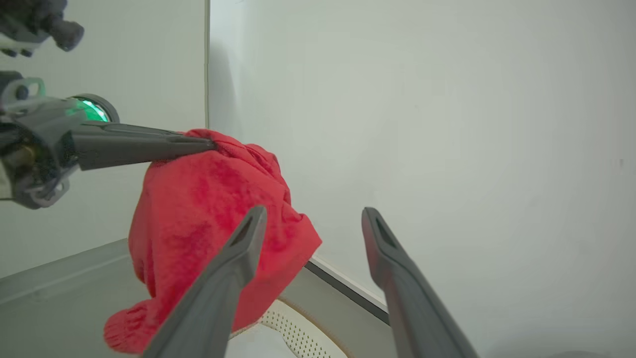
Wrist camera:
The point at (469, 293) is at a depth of 0.563 m.
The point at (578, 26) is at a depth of 0.351 m.
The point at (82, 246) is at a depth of 0.577 m.
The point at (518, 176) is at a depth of 0.453 m.
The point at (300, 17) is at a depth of 0.692 m.
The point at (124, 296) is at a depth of 0.714 m.
